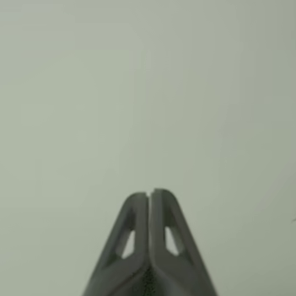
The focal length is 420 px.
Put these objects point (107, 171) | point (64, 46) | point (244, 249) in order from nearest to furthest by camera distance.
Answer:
point (64, 46)
point (107, 171)
point (244, 249)

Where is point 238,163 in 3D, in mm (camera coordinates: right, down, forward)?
(136, 25, 645)

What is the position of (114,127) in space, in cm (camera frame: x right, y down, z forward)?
(-4.7, -2.7, 59.0)

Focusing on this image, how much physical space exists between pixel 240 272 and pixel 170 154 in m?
0.297

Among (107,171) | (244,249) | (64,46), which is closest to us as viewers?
(64,46)

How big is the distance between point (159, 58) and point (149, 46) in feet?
0.067

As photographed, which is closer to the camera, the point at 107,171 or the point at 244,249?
the point at 107,171

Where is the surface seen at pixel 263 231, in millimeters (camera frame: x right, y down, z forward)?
(197, 144, 721)

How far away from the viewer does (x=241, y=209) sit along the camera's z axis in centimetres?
69.2

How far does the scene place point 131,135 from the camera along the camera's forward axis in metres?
0.599

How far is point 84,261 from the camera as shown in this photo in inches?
27.91

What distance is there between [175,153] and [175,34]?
0.557 ft

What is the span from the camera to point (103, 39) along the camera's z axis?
529 mm

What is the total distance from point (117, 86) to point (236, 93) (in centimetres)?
16.3

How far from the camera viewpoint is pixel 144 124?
1.946ft

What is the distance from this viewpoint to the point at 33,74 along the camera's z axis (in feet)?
1.767

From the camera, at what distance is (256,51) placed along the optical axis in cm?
56.1

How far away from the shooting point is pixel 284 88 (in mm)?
591

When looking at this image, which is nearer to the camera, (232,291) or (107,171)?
(107,171)

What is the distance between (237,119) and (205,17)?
151 millimetres

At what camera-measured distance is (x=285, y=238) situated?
73.4 cm

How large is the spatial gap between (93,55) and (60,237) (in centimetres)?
30.5

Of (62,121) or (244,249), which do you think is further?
(244,249)
